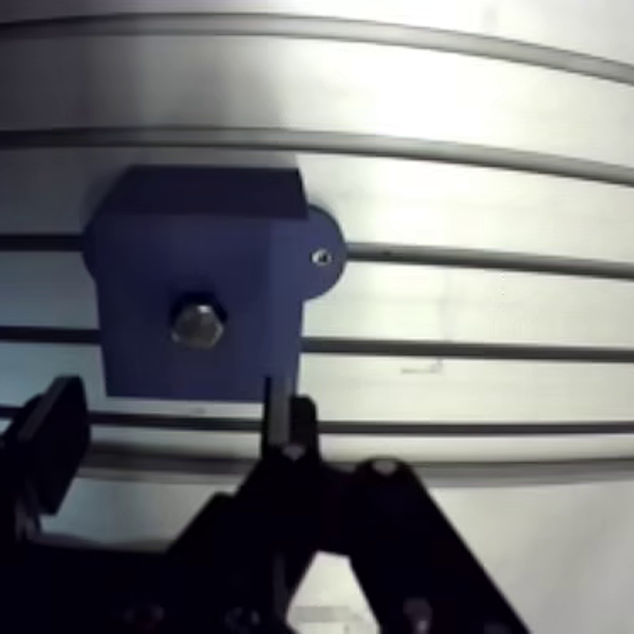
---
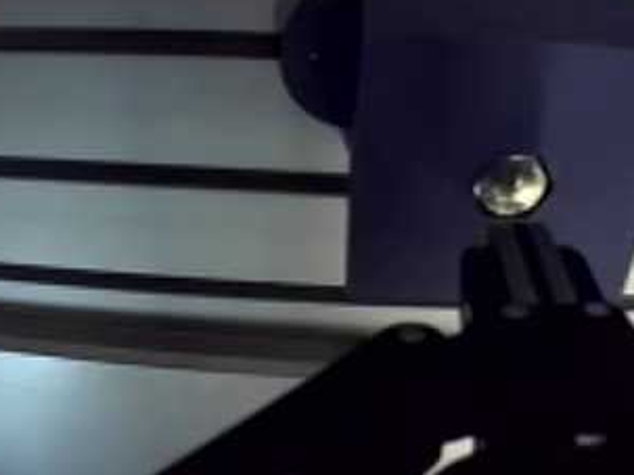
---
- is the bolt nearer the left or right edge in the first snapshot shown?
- left
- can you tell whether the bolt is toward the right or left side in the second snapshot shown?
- right
